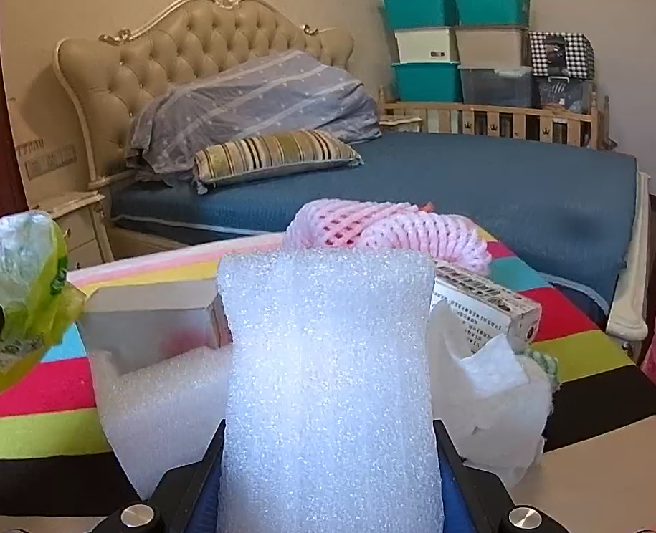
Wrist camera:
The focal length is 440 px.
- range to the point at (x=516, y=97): 10 feet
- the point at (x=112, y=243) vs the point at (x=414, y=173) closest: the point at (x=414, y=173)
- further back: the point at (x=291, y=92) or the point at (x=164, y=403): the point at (x=291, y=92)
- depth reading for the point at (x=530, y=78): 9 feet
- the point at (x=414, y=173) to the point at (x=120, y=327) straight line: 4 feet
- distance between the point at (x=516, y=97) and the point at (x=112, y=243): 9 feet
